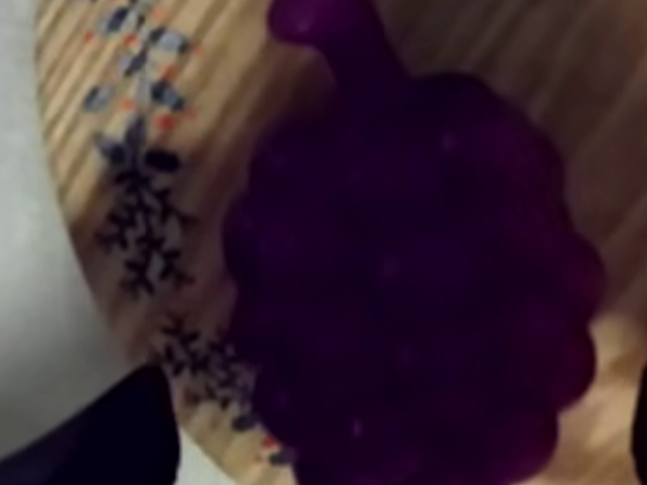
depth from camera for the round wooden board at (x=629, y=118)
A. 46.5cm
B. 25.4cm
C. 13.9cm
C.

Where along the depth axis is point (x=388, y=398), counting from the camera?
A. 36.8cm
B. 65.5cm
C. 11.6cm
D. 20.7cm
C.

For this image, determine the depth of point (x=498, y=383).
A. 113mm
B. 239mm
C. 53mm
A.

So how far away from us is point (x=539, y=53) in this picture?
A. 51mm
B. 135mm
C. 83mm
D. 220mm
B.

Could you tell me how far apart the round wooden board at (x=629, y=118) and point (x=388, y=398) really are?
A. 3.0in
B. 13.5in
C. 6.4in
A.

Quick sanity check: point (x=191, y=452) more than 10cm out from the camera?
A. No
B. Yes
B.

